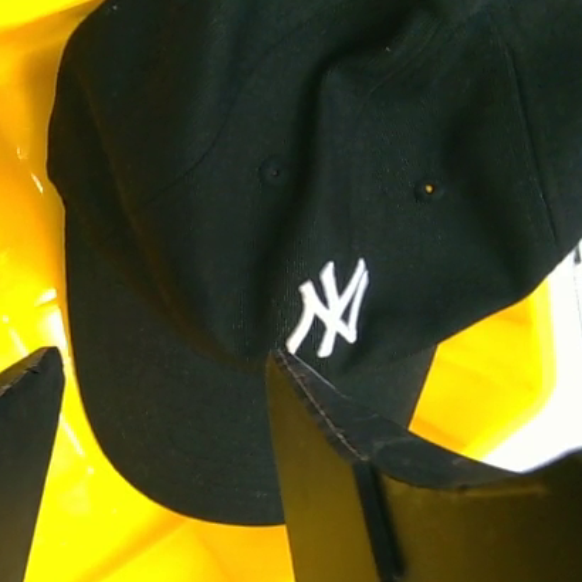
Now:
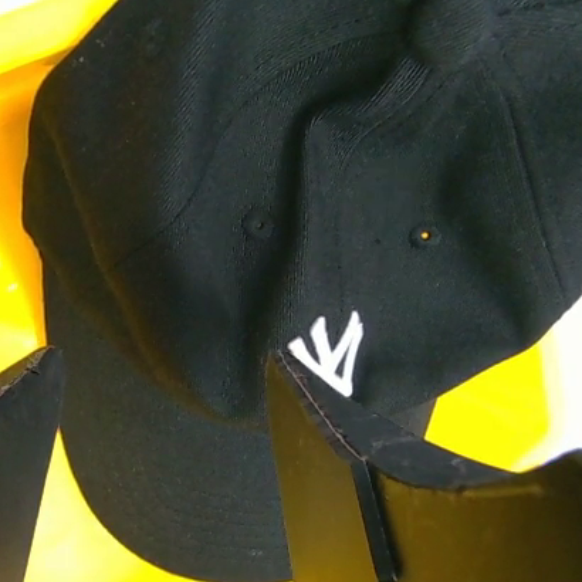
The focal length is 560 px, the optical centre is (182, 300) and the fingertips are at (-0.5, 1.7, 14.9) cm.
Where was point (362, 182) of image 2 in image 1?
[372, 134]
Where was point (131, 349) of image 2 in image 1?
[149, 291]
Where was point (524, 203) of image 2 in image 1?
[524, 155]
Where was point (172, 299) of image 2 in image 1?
[193, 240]
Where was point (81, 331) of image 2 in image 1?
[101, 278]
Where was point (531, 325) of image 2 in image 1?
[526, 276]
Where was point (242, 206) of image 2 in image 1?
[259, 154]
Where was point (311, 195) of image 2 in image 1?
[324, 144]
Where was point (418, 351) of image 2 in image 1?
[419, 300]
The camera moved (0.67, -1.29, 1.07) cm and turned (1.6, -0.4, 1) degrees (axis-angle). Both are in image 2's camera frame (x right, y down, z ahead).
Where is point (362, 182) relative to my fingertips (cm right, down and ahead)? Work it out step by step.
Same point in image 1: (372, 134)
Lens distortion: small
With the camera's turn undone = (372, 134) rotated by (-1.6, 0.4, -1) degrees = (372, 147)
Shift in y = 147 - 182 = -35 px
Pixels from centre = 147 - 300 = -153 px
Depth = (focal length * move down - pixels from centre * move ahead) / shift = (560 * (-1.29) - (-153) * 1.07) / (-35) = (-722.4 - (-163.71)) / (-35) = -558.69 / (-35) = 16.0 cm
Right of the camera = (x - centre x) * depth / focal length = (362 - 182) * 16.0 / 560 = 5.1 cm
Down from the camera = (y - centre y) * depth / focal length = (182 - 300) * 16.0 / 560 = -3.4 cm
Offset = (right, down, depth) - fingertips = (5.1, -3.4, 16.0) - (-0.5, 1.7, 14.9) = (5.6, -5.1, 1.1) cm
Between the fingers? no
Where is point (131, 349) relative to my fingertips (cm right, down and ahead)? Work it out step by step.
Same point in image 1: (149, 291)
Lens distortion: small
With the camera's turn undone = (149, 291) rotated by (-1.6, 0.4, -1) degrees = (153, 307)
Shift in y = 307 - 349 = -42 px
Pixels from centre = 307 - 300 = 7 px
Depth = (focal length * move down - pixels from centre * move ahead) / shift = (560 * (-1.29) - 7 * 1.07) / (-42) = (-722.4 - 7.49) / (-42) = -729.89 / (-42) = 17.4 cm
Right of the camera = (x - centre x) * depth / focal length = (131 - 182) * 17.4 / 560 = -1.6 cm
Down from the camera = (y - centre y) * depth / focal length = (349 - 300) * 17.4 / 560 = 1.5 cm
Offset = (right, down, depth) - fingertips = (-1.6, 1.5, 17.4) - (-0.5, 1.7, 14.9) = (-1.1, -0.2, 2.5) cm
Between the fingers? no
